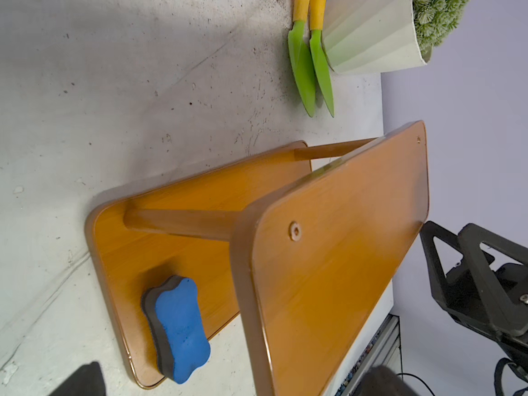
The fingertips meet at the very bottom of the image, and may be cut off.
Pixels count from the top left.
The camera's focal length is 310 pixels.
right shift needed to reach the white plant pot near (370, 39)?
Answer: Yep
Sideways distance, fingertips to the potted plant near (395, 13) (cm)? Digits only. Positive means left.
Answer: -19.1
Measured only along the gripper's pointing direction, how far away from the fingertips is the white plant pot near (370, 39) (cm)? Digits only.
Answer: 39.2
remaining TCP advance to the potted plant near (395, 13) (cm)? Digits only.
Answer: 36.8
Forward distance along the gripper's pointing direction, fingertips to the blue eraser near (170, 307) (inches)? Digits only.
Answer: 4.0
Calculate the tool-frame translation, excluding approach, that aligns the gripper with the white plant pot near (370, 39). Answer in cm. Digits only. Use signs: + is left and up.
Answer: (-17.5, 9.3)
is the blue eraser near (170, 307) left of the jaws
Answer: Yep
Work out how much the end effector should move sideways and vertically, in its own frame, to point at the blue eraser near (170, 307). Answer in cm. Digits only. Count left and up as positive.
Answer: (4.7, -6.7)
